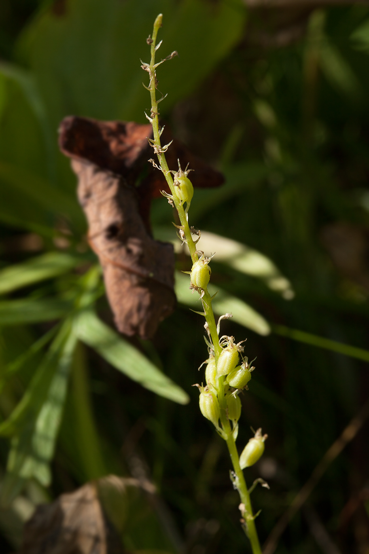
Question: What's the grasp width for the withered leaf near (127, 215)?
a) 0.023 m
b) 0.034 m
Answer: a)

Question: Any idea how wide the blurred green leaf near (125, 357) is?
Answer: 0.005 m

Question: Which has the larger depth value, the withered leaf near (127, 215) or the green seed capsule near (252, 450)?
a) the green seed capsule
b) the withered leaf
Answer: b)

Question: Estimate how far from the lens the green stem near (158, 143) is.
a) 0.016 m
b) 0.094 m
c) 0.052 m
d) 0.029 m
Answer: b)

